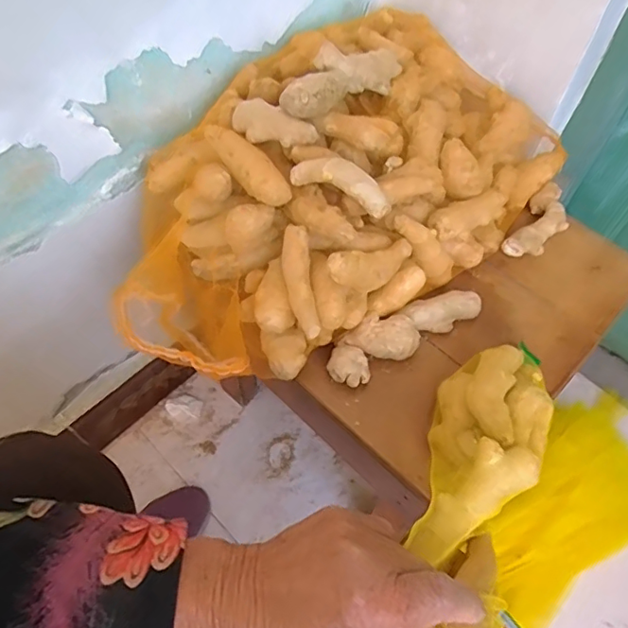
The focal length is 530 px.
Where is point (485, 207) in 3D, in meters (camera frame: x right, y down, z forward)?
(0.167, -0.103, 0.517)

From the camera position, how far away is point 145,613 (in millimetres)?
258

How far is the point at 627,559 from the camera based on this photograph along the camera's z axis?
0.772 meters

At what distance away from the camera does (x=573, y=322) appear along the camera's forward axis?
20.18 inches

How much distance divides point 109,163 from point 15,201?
97 millimetres

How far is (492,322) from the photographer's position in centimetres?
51.1

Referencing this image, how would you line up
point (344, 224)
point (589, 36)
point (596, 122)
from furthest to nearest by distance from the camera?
1. point (596, 122)
2. point (589, 36)
3. point (344, 224)

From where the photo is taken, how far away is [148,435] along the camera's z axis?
2.861ft

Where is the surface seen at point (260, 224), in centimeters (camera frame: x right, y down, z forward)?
(-4.7, -7.9, 46.9)

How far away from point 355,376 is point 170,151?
28.1 centimetres

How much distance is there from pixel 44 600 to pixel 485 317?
416mm

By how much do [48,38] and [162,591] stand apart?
40.8 cm

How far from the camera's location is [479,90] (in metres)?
0.606

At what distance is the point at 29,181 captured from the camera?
491 mm

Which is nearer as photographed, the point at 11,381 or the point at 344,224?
the point at 344,224

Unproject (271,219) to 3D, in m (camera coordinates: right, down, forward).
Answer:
(-0.037, -0.084, 0.474)

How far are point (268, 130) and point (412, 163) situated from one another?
0.466 feet

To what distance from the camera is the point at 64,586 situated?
0.256 m

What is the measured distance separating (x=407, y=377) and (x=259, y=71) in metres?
0.340

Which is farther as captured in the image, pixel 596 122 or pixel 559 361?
pixel 596 122

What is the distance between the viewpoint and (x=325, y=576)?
0.833 feet

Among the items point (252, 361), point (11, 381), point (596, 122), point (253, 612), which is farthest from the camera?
point (596, 122)

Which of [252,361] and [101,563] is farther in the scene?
[252,361]
